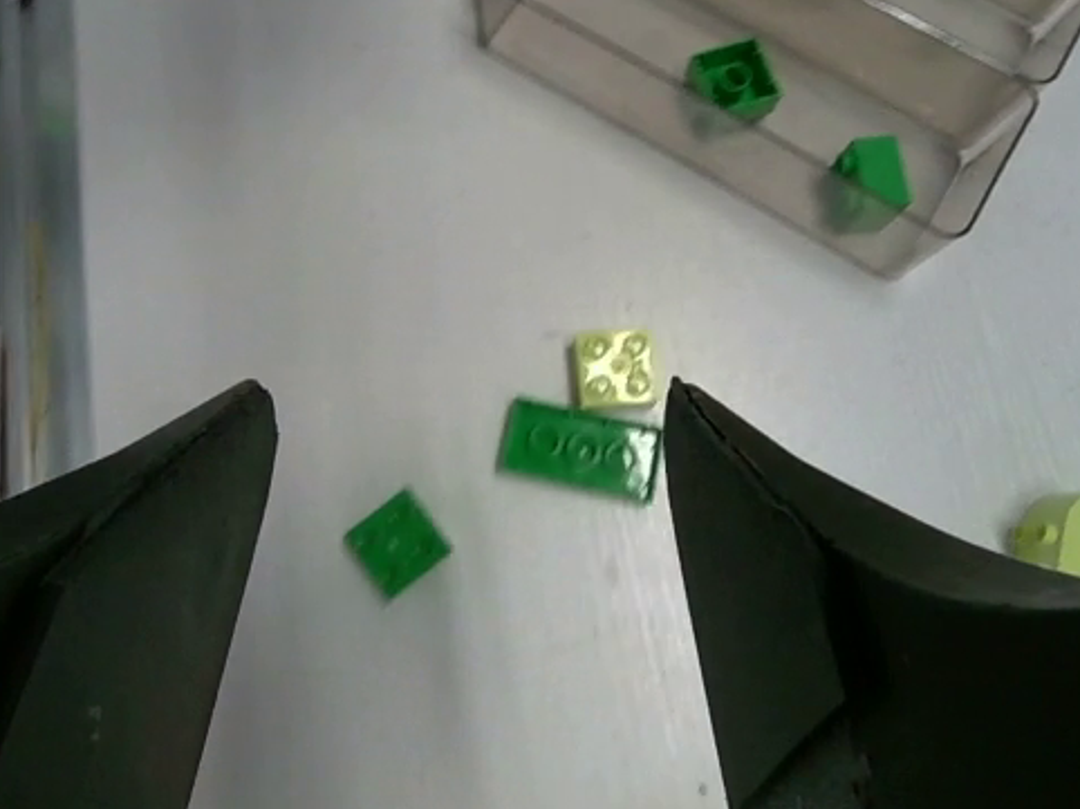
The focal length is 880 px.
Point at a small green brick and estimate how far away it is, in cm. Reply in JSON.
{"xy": [397, 541], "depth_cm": 34.6}
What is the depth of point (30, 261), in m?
0.403
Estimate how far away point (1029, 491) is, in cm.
36.5
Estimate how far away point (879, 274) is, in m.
0.390
